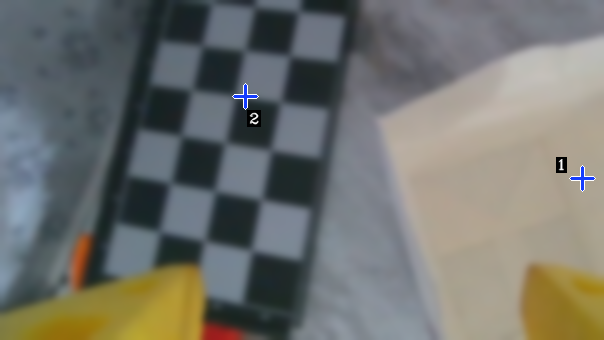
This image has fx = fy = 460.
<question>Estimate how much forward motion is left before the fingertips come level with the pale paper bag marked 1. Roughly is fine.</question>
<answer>23 cm</answer>
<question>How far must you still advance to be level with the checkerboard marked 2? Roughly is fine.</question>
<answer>28 cm</answer>
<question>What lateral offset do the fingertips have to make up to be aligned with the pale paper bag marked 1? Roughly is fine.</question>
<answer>Right: 17 cm</answer>
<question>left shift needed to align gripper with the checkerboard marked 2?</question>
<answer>Yes</answer>
